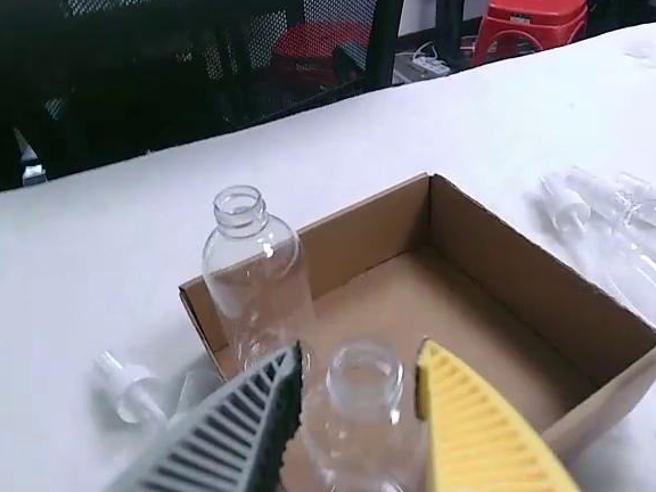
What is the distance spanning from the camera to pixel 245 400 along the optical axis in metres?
0.101

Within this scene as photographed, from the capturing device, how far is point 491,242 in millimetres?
328

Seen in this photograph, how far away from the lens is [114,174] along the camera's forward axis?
0.509m

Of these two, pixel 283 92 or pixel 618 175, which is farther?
pixel 283 92

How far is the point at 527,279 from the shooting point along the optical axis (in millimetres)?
312

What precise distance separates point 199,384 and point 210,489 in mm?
243

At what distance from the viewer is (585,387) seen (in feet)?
0.959

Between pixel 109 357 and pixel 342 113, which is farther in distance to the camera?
pixel 342 113

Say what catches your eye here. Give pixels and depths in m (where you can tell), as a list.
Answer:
- uncapped bottle [347,442]
- cardboard box [547,305]: 0.305 m

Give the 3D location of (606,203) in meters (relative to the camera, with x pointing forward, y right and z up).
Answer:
(0.398, 0.218, 0.033)

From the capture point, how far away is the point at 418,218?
371 millimetres

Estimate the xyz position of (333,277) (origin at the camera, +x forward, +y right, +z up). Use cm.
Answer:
(36.4, 0.4, -2.2)

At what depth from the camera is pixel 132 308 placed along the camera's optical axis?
1.218 feet

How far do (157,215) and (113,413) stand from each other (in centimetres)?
18.9

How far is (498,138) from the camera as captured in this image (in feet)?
1.588

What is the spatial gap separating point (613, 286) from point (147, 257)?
340 millimetres

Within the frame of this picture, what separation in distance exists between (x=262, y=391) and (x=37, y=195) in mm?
479

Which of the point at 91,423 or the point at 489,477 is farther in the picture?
the point at 91,423
